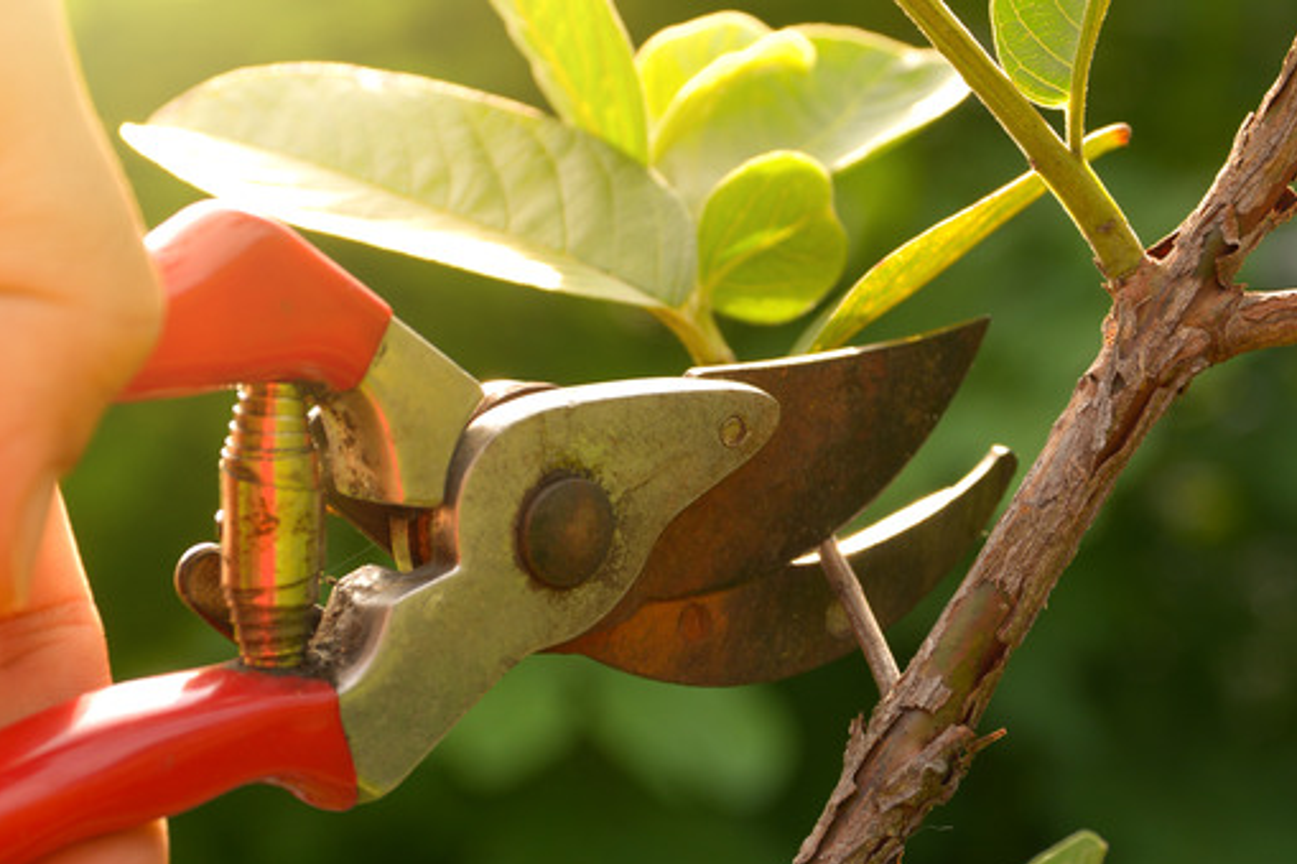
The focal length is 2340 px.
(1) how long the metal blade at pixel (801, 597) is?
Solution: 6.7 cm
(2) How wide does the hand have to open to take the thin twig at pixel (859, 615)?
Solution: 0.3 cm
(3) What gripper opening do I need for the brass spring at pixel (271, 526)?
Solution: 1.2 cm
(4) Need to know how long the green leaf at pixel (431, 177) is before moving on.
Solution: 7.2 cm
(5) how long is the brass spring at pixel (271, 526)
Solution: 3.4 cm
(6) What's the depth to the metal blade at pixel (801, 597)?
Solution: 31.7 cm
